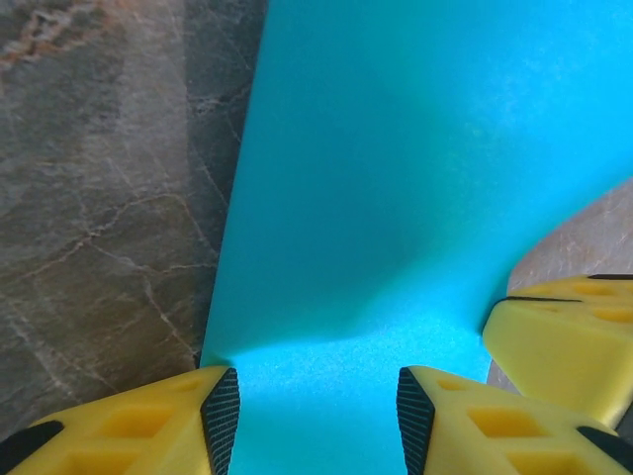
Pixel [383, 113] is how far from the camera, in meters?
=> 0.090m
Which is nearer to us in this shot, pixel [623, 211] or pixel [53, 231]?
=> Pixel [53, 231]
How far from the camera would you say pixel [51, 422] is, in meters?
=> 0.064m
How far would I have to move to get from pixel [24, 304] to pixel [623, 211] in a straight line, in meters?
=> 0.271m
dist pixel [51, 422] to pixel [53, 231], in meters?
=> 0.032m
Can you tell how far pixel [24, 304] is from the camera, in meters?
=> 0.066m
